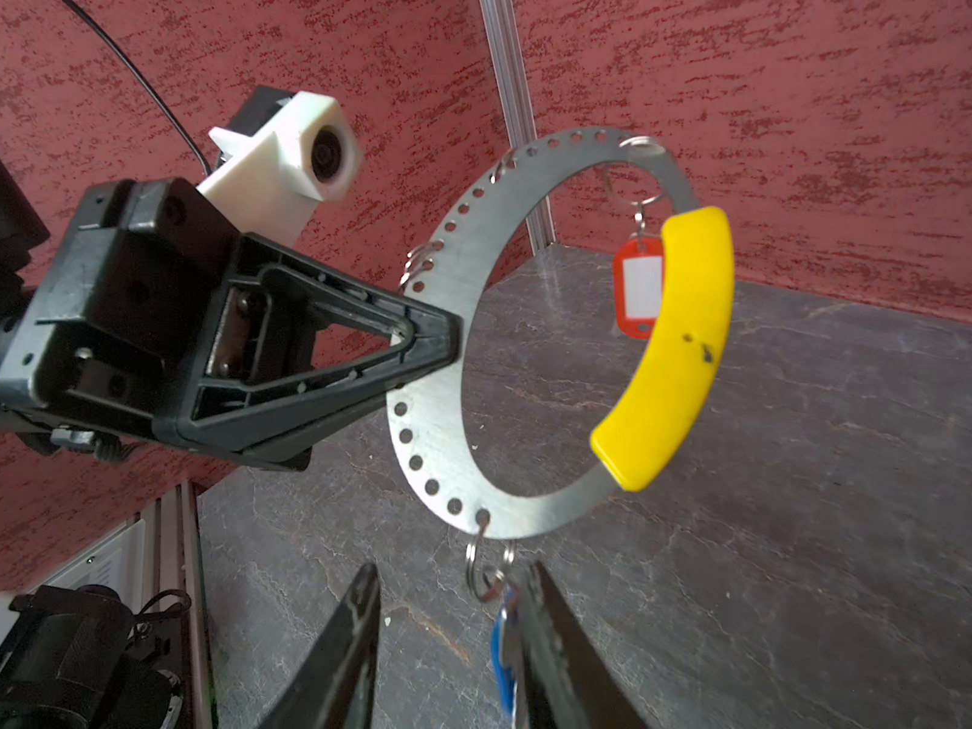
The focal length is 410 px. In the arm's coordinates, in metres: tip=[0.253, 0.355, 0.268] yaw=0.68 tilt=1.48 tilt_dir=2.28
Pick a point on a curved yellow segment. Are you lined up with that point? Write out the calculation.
Curved yellow segment: at (682, 341)
Where the gripper would land if lowered straight down: below the image
Offset right in the image ≈ 0.074 m
Offset up in the image ≈ 0.041 m
Image right, in the arm's axes = (cos(yaw), sin(yaw)) = (cos(0.68), sin(0.68)) = (0.778, 0.629)
Image up, in the arm's axes = (-sin(yaw), cos(yaw)) = (-0.629, 0.778)
Move = offset right × image right + offset up × image up = 0.074 × (0.778, 0.629) + 0.041 × (-0.629, 0.778) = (0.032, 0.078) m
Target = tip + move = (0.253, 0.355) + (0.032, 0.078) = (0.285, 0.433) m
Distance to move = √(0.032² + 0.078²) = 0.084 m
Lined up (within 0.02 m)? 0.084 ≥ 0.02, so no
